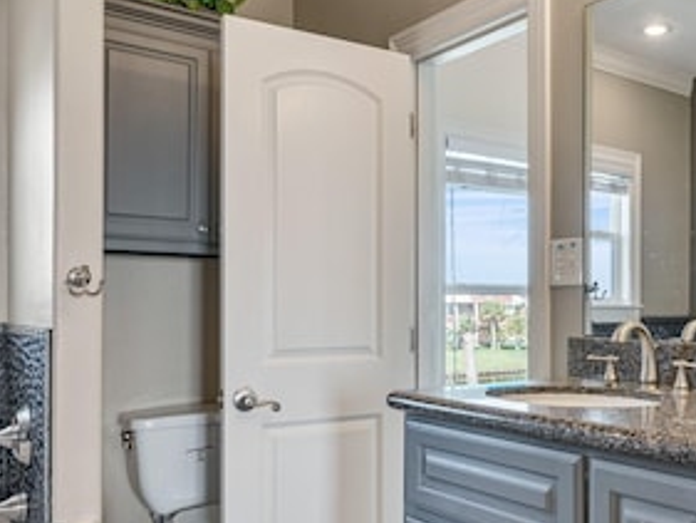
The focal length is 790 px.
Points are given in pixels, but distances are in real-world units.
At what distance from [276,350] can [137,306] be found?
0.81 metres

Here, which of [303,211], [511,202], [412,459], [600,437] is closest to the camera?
[600,437]

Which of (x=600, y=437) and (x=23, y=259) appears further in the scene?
(x=23, y=259)

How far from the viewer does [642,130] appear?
1.88 m

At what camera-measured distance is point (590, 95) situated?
6.45ft

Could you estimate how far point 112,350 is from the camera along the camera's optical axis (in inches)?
118

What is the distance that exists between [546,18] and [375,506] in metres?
1.57

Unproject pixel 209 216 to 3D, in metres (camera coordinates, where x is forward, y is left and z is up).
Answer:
(2.81, 0.44, 0.14)

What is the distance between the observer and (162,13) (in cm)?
278

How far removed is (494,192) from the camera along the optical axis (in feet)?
11.7

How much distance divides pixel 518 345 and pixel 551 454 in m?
2.46

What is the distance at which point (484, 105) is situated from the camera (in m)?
3.52

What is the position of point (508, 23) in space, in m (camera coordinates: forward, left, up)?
(2.27, -0.47, 0.69)

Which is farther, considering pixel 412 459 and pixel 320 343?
pixel 320 343

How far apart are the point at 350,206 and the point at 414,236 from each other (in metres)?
0.26

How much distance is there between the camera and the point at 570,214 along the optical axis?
2013mm

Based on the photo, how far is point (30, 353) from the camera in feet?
7.95

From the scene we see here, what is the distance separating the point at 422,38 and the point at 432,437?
151cm

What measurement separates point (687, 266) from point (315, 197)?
3.89 feet

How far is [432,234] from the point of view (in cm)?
271

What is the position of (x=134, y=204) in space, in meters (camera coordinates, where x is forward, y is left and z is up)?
(2.71, 0.64, 0.17)

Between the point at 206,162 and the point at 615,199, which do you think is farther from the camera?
the point at 206,162

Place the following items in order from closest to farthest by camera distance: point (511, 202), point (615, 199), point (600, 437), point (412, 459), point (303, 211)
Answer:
point (600, 437) → point (412, 459) → point (615, 199) → point (303, 211) → point (511, 202)
